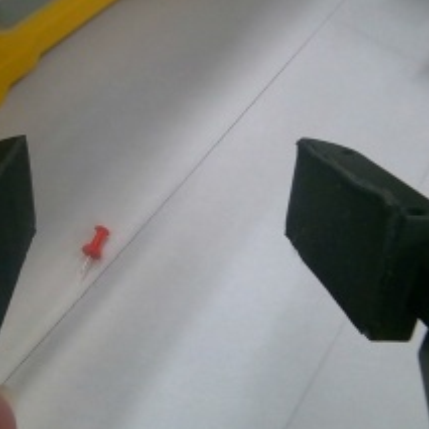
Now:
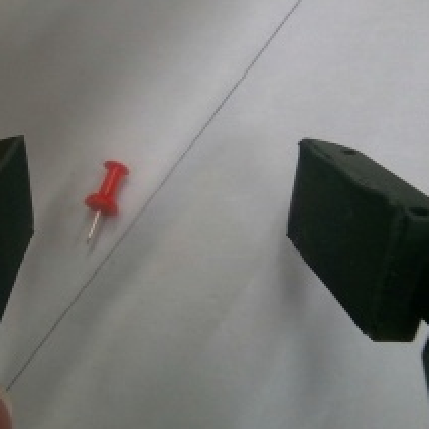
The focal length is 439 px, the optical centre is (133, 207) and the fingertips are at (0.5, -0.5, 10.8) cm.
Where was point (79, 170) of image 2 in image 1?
[77, 230]
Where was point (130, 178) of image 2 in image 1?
[110, 237]
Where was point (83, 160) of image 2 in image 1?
[80, 224]
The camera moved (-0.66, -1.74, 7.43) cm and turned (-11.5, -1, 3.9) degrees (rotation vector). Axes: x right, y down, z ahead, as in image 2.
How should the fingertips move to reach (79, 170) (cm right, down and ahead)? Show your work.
Same point in image 1: (77, 230)
Lens distortion: small
Without the rotation = (77, 230) rotated by (11.5, 1, -3.9) degrees = (83, 145)
Parallax in y = 145 - 170 = -25 px
Pixels from centre = 145 - 207 = -62 px
Depth = (focal length * move down - pixels from centre * move ahead) / parallax = (439 * (-1.74) - (-62) * 7.43) / (-25) = (-763.86 - (-460.66)) / (-25) = -303.2 / (-25) = 12.1 cm
Right of the camera = (x - centre x) * depth / focal length = (79 - 133) * 12.1 / 439 = -1.5 cm
Down from the camera = (y - centre y) * depth / focal length = (170 - 207) * 12.1 / 439 = -1.0 cm
From the fingertips = (right, down, depth) - fingertips = (-1.5, -1.0, 12.1) - (0.5, -0.5, 10.8) = (-2.0, -0.5, 1.3) cm
Would the fingertips close on that exact spot? maybe
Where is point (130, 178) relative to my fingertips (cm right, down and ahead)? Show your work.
Same point in image 1: (110, 237)
Lens distortion: small
Without the rotation = (110, 237) rotated by (11.5, 1, -3.9) degrees = (117, 150)
Parallax in y = 150 - 178 = -28 px
Pixels from centre = 150 - 207 = -57 px
Depth = (focal length * move down - pixels from centre * move ahead) / parallax = (439 * (-1.74) - (-57) * 7.43) / (-28) = (-763.86 - (-423.51)) / (-28) = -340.35 / (-28) = 12.2 cm
Right of the camera = (x - centre x) * depth / focal length = (130 - 133) * 12.2 / 439 = -0.1 cm
Down from the camera = (y - centre y) * depth / focal length = (178 - 207) * 12.2 / 439 = -0.8 cm
From the fingertips = (right, down, depth) - fingertips = (-0.1, -0.8, 12.2) - (0.5, -0.5, 10.8) = (-0.6, -0.3, 1.4) cm
Would the fingertips close on that exact spot? maybe
